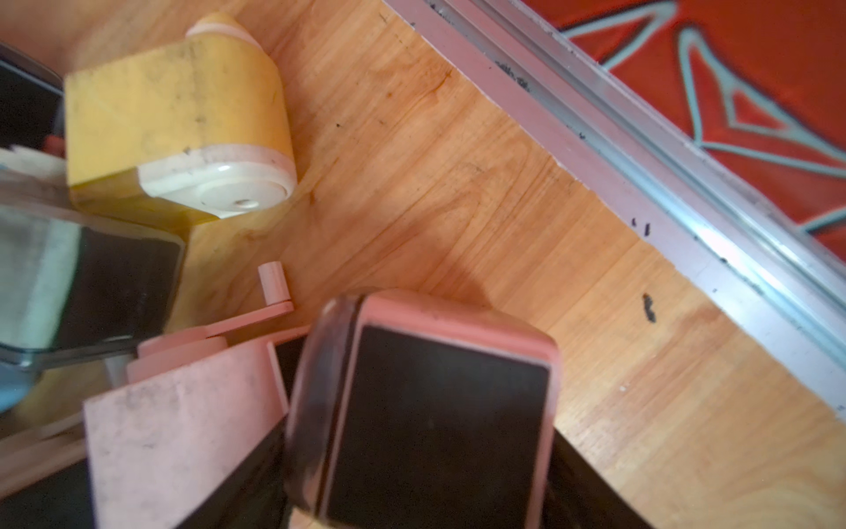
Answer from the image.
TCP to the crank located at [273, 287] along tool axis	6.8 centimeters.
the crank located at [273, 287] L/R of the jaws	Left.
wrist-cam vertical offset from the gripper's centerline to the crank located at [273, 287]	Up: 0.7 centimeters.
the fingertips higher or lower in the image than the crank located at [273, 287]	Lower.
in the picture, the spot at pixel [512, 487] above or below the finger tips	Below.
